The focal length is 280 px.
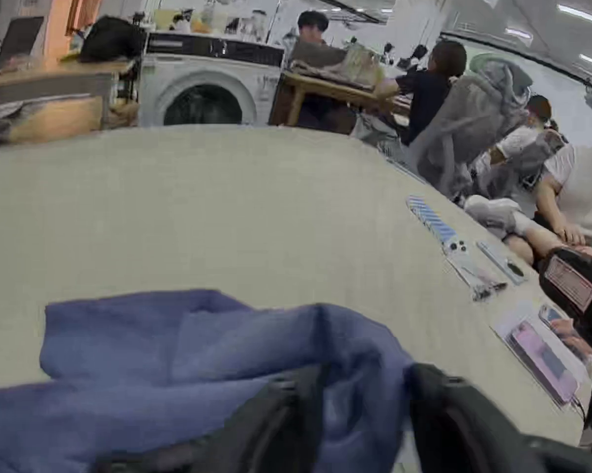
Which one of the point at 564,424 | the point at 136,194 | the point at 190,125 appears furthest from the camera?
the point at 190,125

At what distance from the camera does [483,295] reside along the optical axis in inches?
16.70

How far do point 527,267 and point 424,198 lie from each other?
1.151 ft

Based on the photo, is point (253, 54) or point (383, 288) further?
point (253, 54)

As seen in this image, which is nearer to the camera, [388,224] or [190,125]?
[388,224]

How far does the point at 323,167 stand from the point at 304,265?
0.40 m

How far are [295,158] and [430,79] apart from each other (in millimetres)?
948

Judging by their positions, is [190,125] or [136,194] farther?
[190,125]

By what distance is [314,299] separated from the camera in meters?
0.35

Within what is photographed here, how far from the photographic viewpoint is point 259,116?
1.22 metres

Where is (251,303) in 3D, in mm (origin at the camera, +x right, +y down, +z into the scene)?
(-54, 79, 329)

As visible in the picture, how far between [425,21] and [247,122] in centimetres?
601.2

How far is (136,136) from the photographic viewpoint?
2.160ft

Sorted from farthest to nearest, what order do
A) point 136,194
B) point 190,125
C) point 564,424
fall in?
point 190,125
point 136,194
point 564,424

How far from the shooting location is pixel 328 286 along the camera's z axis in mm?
377

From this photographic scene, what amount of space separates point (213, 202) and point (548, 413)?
2.096 feet

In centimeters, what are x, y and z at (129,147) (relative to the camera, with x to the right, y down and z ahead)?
(-41.5, -21.1, 59.7)

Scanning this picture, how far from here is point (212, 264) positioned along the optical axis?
36.4 centimetres

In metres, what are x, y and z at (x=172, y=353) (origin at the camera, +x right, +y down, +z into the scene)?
(-0.123, 0.108, 0.242)

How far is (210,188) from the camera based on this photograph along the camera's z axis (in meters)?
0.52

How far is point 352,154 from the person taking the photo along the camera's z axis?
88.1 cm

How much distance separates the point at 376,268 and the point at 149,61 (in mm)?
1106

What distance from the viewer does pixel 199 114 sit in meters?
1.12
